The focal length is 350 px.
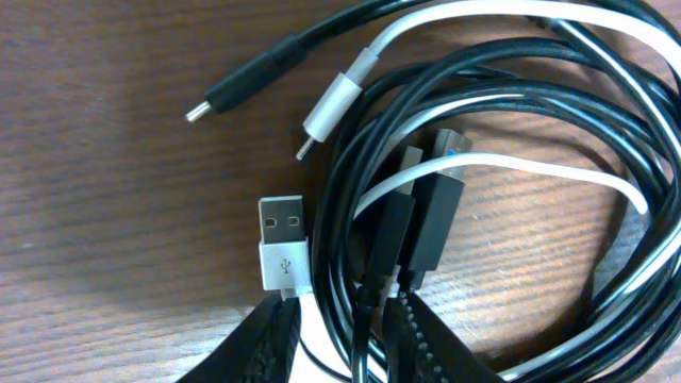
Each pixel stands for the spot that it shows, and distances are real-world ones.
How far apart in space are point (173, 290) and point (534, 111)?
0.113 metres

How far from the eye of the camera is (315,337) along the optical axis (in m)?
0.107

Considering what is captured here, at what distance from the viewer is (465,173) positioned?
10.6cm

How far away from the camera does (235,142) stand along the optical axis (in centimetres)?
9.1

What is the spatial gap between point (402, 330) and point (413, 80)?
2.33 inches

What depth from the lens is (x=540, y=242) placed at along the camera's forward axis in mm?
116

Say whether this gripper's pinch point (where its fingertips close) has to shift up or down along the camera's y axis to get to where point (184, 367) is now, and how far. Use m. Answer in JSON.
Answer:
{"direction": "down", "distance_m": 0.019}

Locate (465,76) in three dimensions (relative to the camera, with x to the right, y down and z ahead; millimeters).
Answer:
(32, -31, 91)

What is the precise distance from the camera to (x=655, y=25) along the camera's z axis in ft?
0.291

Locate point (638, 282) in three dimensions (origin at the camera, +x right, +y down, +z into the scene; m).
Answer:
(0.091, 0.028, 0.106)

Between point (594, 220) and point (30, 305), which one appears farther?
point (594, 220)

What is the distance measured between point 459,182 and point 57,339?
0.118m

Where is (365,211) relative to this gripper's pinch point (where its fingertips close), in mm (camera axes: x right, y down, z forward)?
(7, -28, 0)

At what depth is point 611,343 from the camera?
11.0 cm

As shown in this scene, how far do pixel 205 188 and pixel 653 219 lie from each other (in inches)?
5.34

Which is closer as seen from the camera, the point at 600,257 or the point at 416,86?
the point at 416,86

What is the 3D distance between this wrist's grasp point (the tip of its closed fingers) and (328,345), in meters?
0.020

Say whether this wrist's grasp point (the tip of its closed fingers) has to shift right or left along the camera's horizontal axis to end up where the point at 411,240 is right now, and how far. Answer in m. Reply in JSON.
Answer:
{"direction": "right", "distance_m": 0.019}

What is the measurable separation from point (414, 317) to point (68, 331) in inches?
3.68

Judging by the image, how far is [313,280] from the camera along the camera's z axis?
0.091 m

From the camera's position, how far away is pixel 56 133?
83mm

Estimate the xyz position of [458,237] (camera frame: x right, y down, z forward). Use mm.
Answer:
(36, 15, 110)

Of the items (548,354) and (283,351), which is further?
(548,354)

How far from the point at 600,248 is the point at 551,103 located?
0.206ft

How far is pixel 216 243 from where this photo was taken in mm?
96
